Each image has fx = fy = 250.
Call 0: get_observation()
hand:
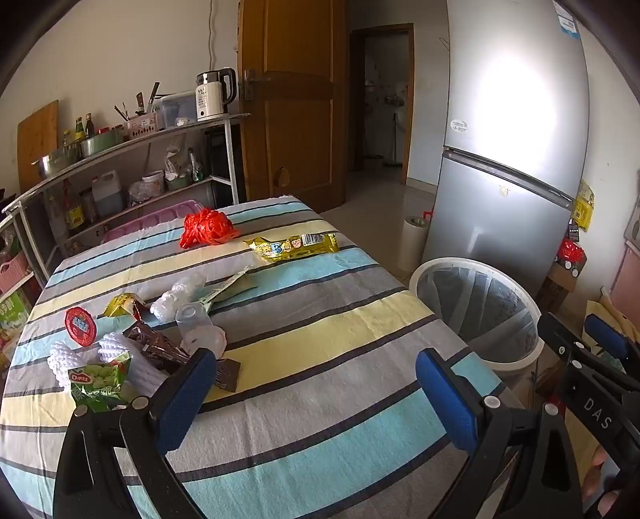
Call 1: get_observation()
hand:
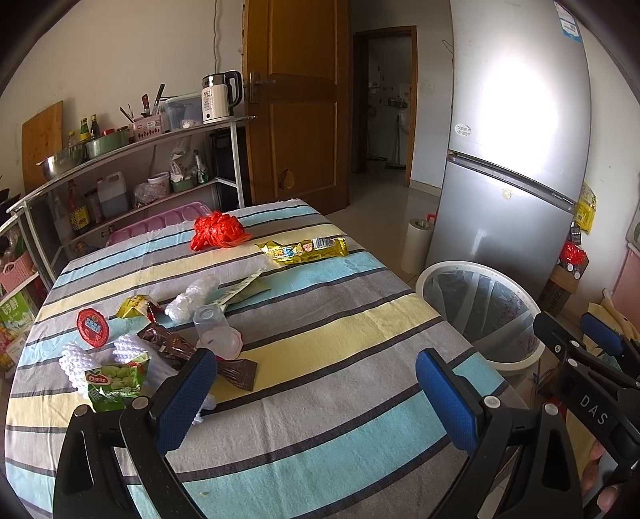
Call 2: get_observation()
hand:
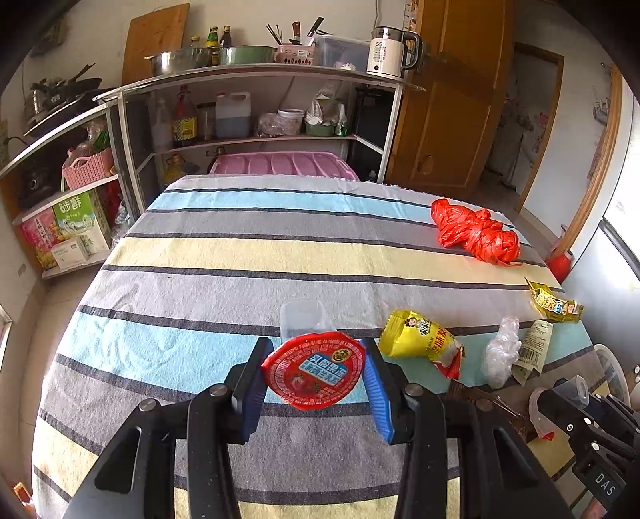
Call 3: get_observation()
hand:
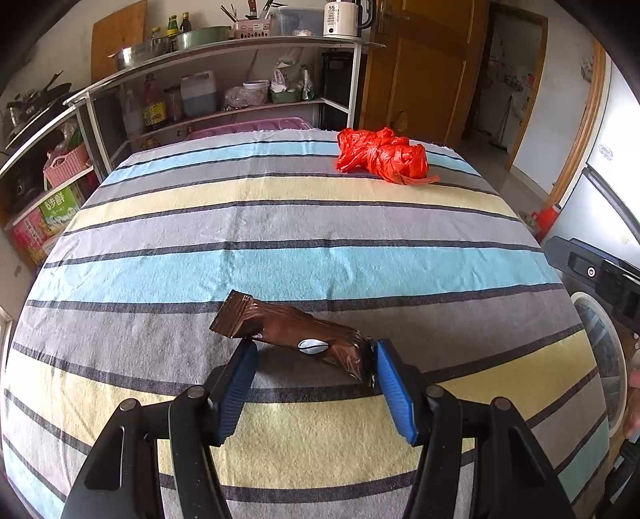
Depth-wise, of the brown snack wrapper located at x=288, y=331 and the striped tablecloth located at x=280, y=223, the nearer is the brown snack wrapper.
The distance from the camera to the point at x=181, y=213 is 7.5 inches.
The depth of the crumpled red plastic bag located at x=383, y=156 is 8.2 inches.
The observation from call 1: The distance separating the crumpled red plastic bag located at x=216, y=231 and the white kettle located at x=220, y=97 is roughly 33.3 inches.
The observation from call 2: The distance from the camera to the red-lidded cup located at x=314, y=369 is 3.9 inches.
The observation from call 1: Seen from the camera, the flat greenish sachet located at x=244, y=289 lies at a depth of 10.6 inches.
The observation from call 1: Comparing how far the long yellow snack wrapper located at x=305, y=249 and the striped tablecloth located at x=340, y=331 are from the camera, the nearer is the striped tablecloth.
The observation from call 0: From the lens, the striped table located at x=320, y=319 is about 9.0 inches away.
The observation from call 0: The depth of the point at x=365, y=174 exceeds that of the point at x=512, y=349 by 95.4 inches.
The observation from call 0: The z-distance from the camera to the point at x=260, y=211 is 17.3 inches.
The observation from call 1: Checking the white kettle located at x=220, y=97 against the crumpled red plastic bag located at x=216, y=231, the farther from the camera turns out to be the white kettle.
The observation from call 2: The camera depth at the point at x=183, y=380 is 4.8 inches.
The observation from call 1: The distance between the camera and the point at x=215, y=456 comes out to 5.0 inches.
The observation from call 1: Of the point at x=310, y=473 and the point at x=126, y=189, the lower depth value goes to the point at x=310, y=473.
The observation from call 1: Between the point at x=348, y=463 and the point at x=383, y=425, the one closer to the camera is the point at x=348, y=463.
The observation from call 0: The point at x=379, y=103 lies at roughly 107.1 inches from the camera.
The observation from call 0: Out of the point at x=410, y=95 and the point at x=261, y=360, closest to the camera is the point at x=261, y=360.
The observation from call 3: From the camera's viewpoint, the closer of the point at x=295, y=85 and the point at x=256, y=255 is the point at x=256, y=255.
